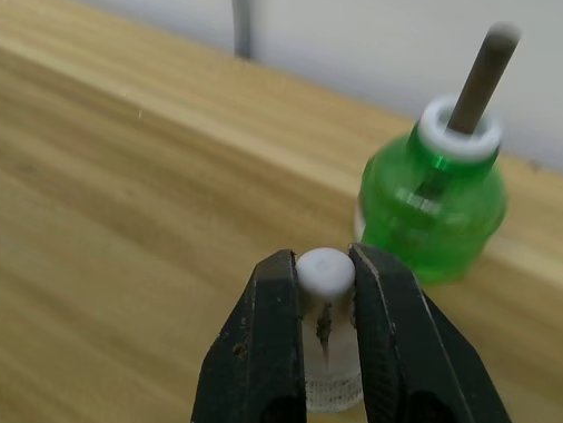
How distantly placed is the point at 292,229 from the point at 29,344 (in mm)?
102

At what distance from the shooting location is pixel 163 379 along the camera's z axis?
139 millimetres

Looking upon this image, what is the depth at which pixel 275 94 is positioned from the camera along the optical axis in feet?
0.760

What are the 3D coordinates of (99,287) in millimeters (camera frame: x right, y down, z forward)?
(-67, 28, 159)

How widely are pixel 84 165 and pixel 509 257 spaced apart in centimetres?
18.4

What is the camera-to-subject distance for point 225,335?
0.074 m

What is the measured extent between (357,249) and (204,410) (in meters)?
0.049

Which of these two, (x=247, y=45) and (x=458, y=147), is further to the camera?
(x=247, y=45)

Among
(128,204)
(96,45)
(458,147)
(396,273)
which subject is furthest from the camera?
(96,45)

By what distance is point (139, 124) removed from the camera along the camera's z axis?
0.699 feet

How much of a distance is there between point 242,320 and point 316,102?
0.567 feet

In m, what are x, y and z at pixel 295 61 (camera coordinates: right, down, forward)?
(0.008, -0.085, 0.247)

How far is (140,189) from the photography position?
188 mm

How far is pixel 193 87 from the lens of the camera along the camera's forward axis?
232mm

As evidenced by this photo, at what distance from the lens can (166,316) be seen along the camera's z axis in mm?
153

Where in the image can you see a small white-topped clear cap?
(326, 274)

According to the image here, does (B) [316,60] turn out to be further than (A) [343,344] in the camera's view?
Yes

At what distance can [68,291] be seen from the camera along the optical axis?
0.517 ft
